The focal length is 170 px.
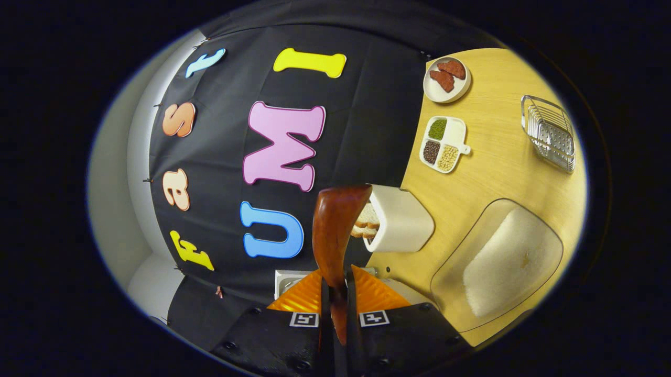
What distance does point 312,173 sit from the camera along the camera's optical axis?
2.106 feet

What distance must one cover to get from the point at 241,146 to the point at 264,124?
0.144 m

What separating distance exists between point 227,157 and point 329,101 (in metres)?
0.489

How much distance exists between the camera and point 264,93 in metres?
0.504

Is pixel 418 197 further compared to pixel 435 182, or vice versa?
pixel 418 197

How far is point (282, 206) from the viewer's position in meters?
0.684

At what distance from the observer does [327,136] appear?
58.9 centimetres

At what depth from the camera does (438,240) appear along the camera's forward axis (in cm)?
35.3

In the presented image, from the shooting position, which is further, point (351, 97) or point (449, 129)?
point (351, 97)

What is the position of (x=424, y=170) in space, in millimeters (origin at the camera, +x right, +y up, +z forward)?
(265, 74, 448)

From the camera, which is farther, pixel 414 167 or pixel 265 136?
pixel 265 136

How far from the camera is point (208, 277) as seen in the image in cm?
67.9

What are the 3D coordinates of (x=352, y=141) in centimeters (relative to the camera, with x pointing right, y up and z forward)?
(6.2, 21.7, 60.1)

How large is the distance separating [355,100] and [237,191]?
0.642 metres

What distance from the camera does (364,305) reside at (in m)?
0.077

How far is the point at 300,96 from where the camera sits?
1.708 feet

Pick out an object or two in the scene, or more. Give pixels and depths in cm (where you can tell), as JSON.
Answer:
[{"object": "chopstick holder", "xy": [403, 222], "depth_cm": 35.4}, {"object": "wooden table", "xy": [498, 157]}, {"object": "metal rack", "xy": [550, 133]}, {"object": "spoon", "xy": [335, 225], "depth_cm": 8.6}]

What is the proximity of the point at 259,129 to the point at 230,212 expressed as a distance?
44.0 cm
